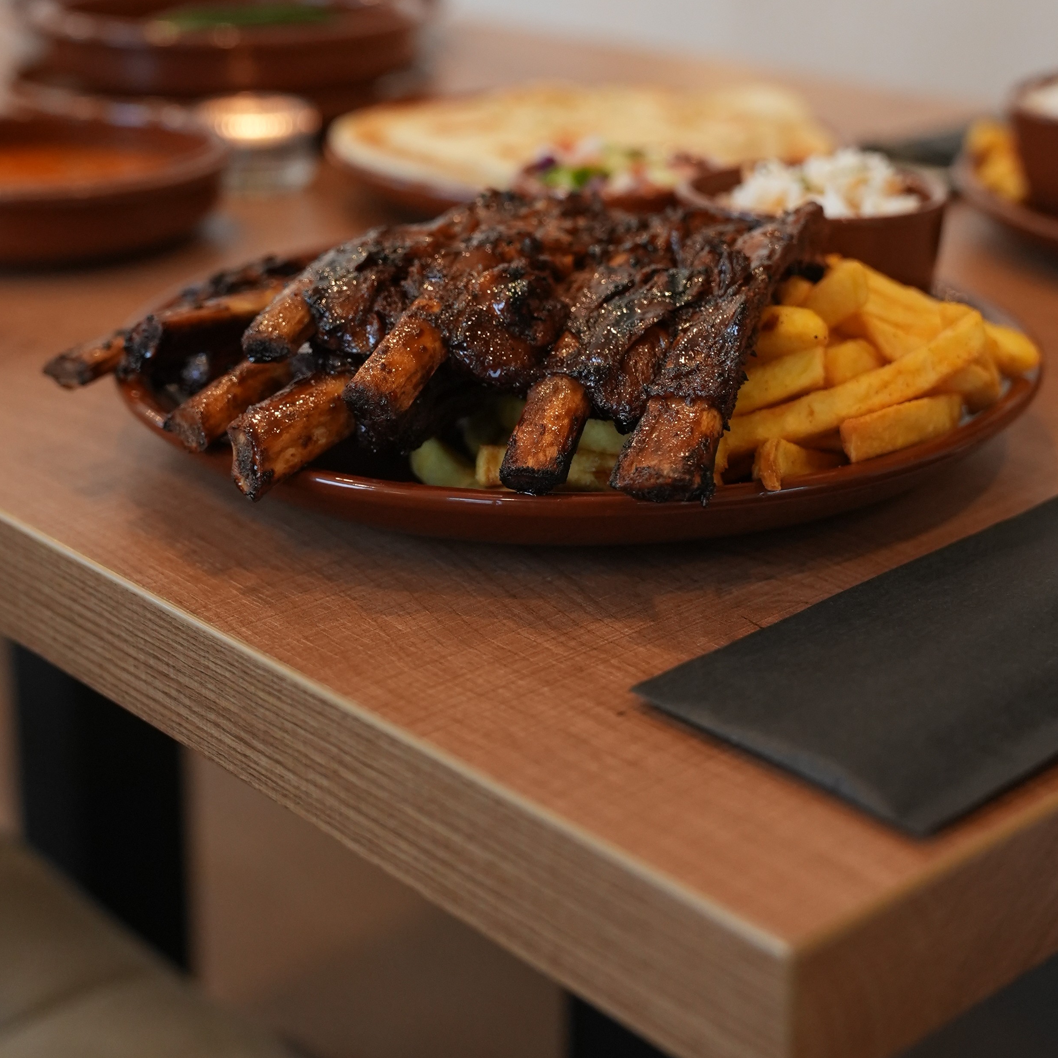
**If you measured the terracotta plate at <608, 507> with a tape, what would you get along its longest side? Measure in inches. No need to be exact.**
close to 10 inches

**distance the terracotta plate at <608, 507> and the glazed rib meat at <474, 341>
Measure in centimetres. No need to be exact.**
Just about 6 centimetres.

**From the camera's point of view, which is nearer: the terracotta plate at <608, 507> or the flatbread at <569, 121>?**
Pretty sure it's the terracotta plate.

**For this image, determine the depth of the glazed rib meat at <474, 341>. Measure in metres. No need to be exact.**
I'd say 0.81 metres.

